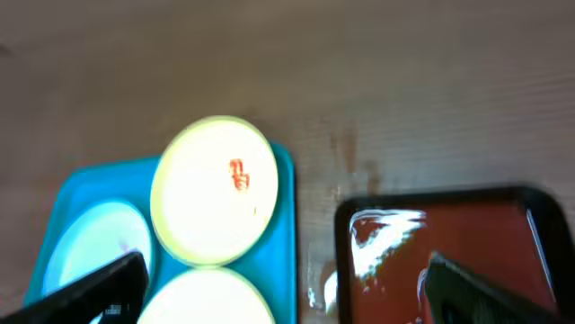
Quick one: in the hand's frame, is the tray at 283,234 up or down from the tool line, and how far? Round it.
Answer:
down by 6 inches
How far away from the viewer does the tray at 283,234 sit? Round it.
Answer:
approx. 13 inches
